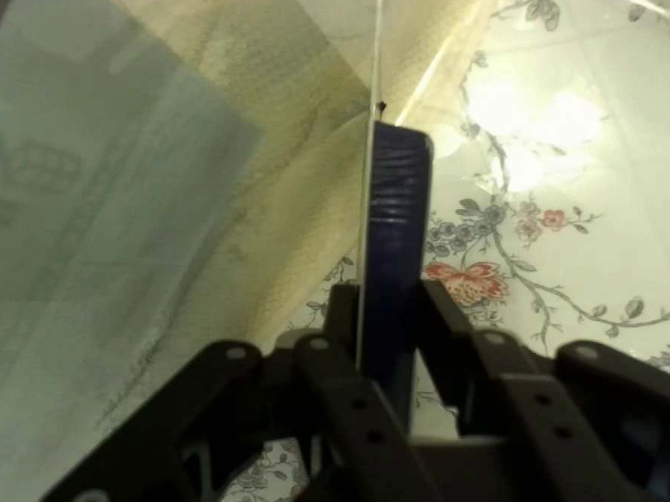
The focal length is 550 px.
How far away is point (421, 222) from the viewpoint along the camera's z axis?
0.530ft

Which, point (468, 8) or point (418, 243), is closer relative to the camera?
point (418, 243)

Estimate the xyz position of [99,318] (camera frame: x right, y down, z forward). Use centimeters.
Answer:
(-6.4, 1.8, 14.3)

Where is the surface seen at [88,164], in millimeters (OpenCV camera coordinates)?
(-51, -18, 111)

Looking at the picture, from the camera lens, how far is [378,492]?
74 mm

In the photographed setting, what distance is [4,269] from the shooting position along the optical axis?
0.329 ft

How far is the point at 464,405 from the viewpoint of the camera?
128 mm

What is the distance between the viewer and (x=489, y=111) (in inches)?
10.43

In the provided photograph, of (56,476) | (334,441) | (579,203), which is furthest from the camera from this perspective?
(579,203)

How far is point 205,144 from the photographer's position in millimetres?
147

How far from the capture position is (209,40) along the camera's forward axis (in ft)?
0.732

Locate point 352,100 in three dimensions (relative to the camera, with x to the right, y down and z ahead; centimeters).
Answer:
(0.7, -6.7, 24.4)

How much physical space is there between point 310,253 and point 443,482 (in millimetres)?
197

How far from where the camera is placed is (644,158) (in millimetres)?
254

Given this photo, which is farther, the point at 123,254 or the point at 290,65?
the point at 290,65

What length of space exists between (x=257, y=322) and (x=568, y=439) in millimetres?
197

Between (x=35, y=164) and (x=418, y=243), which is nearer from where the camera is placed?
(x=35, y=164)

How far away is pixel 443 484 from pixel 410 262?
0.090 metres

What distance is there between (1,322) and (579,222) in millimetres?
237

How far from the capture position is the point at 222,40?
0.224 meters

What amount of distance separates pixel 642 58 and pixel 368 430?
236 millimetres

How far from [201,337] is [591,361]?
17.1 cm

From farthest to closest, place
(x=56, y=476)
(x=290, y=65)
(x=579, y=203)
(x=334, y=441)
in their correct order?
1. (x=579, y=203)
2. (x=290, y=65)
3. (x=56, y=476)
4. (x=334, y=441)
